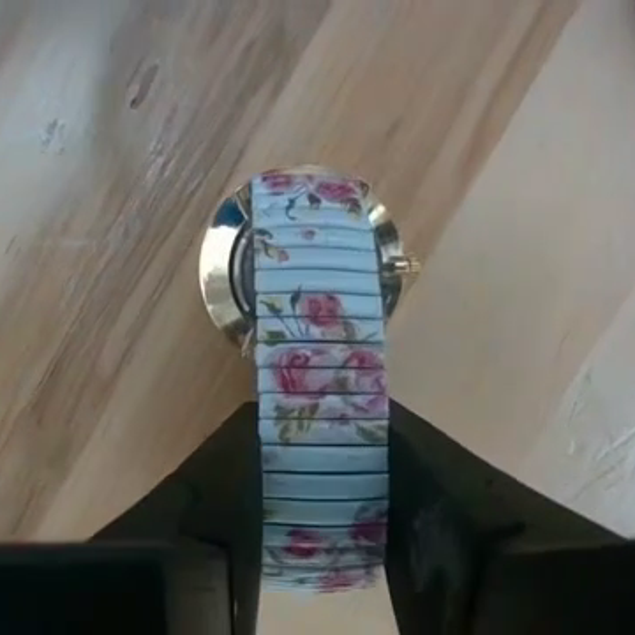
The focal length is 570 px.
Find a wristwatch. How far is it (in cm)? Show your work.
Location: (304, 261)
Endpoints: (270, 588), (320, 168)
Apparent span = sqrt((320 - 270)^2 + (588 - 168)^2) = 423 px
Actual span: about 6.9 cm
Depth = focal length * actual span / apparent span = 570 * 6.9 / 423 = 9.3 cm
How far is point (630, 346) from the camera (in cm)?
13.0
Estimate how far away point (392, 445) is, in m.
0.087
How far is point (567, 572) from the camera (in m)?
0.046
